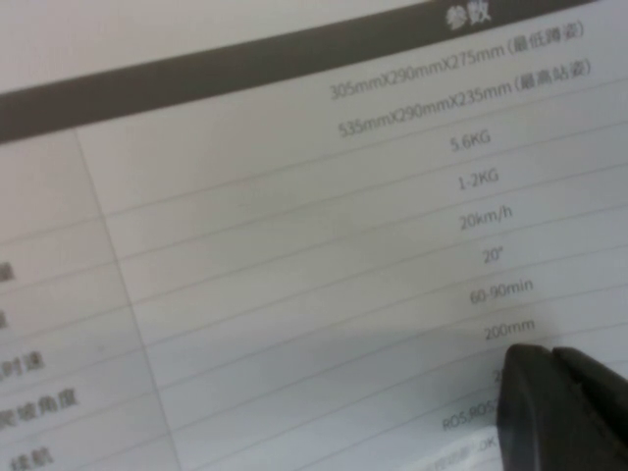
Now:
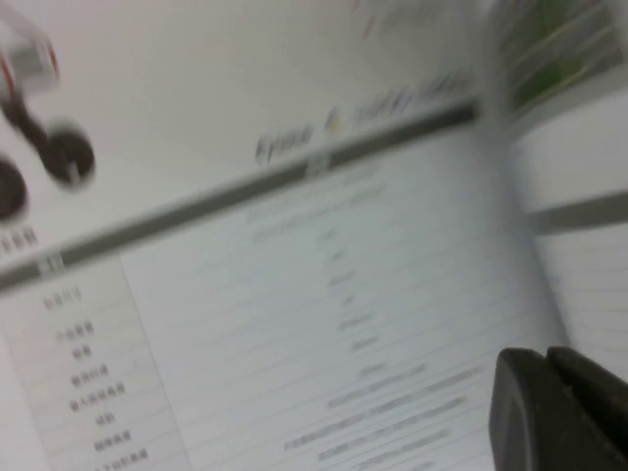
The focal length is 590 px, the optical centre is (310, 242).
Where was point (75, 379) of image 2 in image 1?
out of view
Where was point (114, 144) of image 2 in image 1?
out of view
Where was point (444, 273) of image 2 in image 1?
out of view
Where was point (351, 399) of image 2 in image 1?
hidden
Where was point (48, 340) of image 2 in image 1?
out of view
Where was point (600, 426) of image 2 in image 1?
on the gripper
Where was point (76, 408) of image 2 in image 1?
out of view
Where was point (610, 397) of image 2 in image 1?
on the gripper
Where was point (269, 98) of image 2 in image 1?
out of view
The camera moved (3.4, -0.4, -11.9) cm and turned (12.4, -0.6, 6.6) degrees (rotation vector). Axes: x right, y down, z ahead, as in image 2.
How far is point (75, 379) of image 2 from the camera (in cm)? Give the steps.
Same point in image 1: out of view, so can't triangulate
Depth by eye: about 22.1 cm
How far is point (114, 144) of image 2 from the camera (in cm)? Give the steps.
Same point in image 1: out of view, so can't triangulate
Depth by eye: about 22.1 cm
